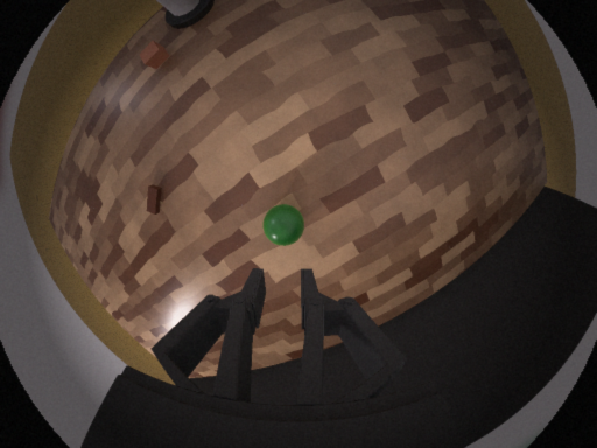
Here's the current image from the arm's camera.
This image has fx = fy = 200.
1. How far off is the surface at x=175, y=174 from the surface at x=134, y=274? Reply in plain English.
In the real scene, the surface at x=134, y=274 and the surface at x=175, y=174 are separated by 28.6 cm, point to point.
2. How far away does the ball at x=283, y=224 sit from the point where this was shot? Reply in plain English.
The photo places the ball at x=283, y=224 at a depth of 24.2 cm.
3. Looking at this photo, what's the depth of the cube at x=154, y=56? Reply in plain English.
Seen from the camera, the cube at x=154, y=56 lies at a depth of 17.1 cm.
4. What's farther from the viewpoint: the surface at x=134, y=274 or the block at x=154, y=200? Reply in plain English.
Between the surface at x=134, y=274 and the block at x=154, y=200, the more distant from the lens is the surface at x=134, y=274.
